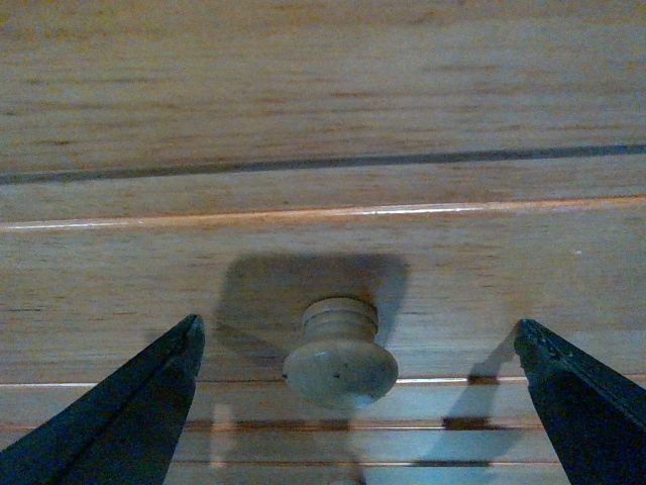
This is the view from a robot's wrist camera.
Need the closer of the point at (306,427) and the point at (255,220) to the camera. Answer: The point at (255,220), it seems.
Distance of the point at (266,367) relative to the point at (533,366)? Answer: About 7.1 cm.
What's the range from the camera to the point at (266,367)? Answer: Roughly 11.9 cm.
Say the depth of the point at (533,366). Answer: It's about 9.4 cm away.
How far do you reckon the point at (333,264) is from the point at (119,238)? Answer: Roughly 4.4 cm.
